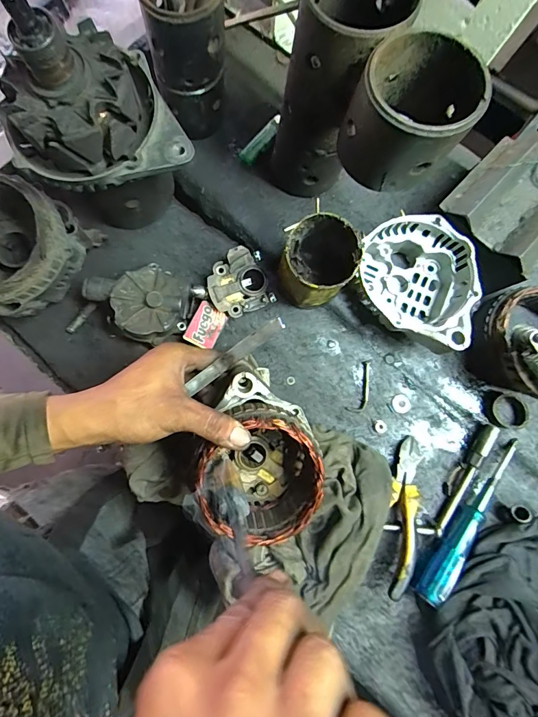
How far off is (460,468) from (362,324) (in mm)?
193

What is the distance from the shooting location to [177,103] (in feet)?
1.37

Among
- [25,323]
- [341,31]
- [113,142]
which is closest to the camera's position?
[341,31]

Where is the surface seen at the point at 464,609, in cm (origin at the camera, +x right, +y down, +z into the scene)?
(18.7, 24.0, 42.3)

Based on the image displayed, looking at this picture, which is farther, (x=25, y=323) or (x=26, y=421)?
(x=25, y=323)

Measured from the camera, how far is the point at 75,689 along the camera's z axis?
0.950ft

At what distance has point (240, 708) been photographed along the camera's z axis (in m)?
0.14

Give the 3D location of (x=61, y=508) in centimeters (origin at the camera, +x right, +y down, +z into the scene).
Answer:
(-24.5, 17.3, 45.4)

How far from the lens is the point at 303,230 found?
399 mm

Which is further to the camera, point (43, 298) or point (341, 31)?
point (43, 298)

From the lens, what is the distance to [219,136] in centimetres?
49.0

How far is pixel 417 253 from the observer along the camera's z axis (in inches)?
18.50

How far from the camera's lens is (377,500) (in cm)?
42.5

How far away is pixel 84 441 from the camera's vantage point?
307 mm

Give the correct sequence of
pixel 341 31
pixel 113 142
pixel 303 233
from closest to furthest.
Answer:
pixel 341 31 → pixel 113 142 → pixel 303 233

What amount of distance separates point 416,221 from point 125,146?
313mm

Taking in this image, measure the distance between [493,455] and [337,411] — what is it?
18.6 cm

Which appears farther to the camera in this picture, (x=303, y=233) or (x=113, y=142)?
(x=303, y=233)

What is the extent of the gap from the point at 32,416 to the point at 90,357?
183 mm

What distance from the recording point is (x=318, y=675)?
0.518ft

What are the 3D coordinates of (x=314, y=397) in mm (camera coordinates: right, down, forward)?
(51, 42, 474)

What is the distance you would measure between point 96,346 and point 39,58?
0.30m

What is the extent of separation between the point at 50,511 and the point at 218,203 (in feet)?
1.38
